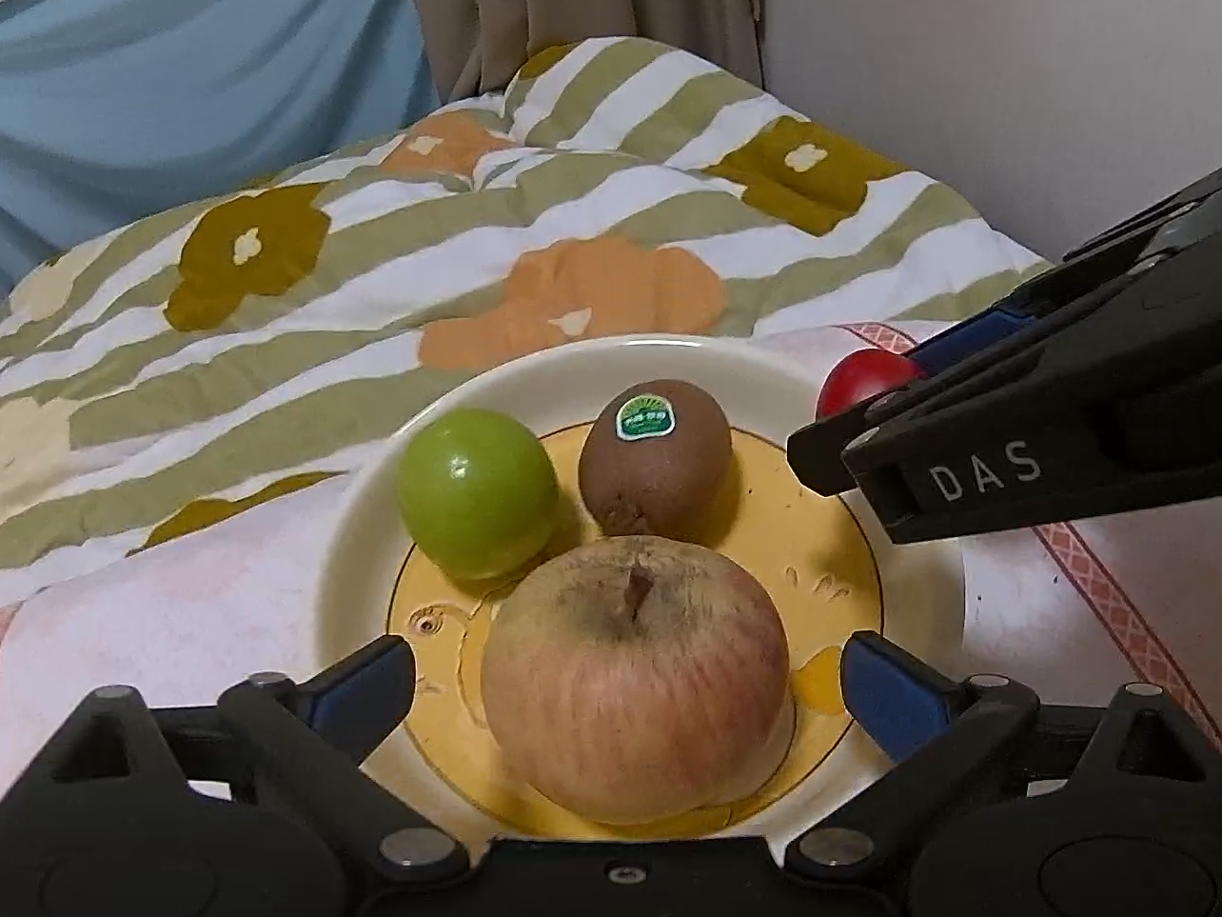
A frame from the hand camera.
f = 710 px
After exchanging the two side halves of this picture, would the left half contain the part of the cream plate at 355,527? no
A rangefinder aimed at the green round fruit at 479,493 accidentally measured the wrinkled pinkish apple instead. Is the resulting reading for the green round fruit at 479,493 too high or too low? too low
Would it be correct to say the wrinkled pinkish apple sits farther from the lens than the brown kiwi? no
Scanning this photo from bottom to top, which do you reach first, the wrinkled pinkish apple or the brown kiwi? the wrinkled pinkish apple
